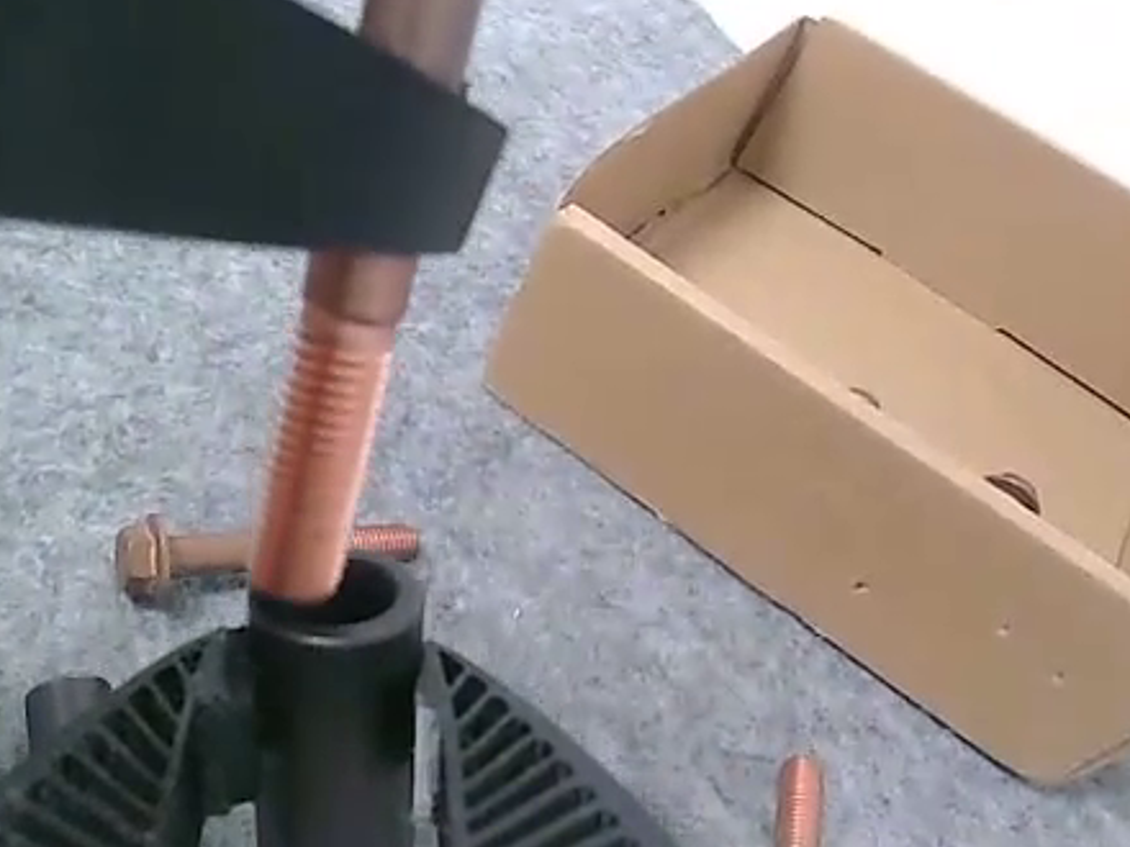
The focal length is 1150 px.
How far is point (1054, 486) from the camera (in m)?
0.38
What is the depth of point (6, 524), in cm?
27.3
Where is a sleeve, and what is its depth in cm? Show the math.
Location: (332, 745)
Edge pixels: (258, 727), (414, 727)
Size in pixels = 414 - 258 = 156 px
Real size: about 1.7 cm
Distance from the camera = focal length * real size / size in pixels = 1150 * 1.7 / 156 = 12.5 cm
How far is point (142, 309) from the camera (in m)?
0.33
